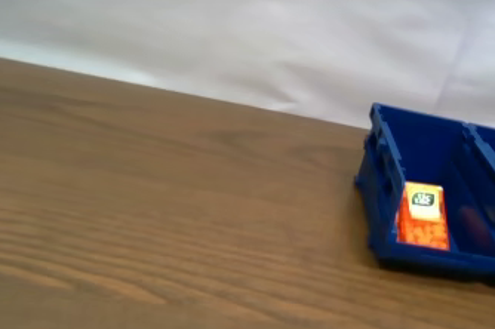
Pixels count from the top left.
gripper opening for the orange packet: 1.5 inches.
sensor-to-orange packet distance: 15.2 inches.
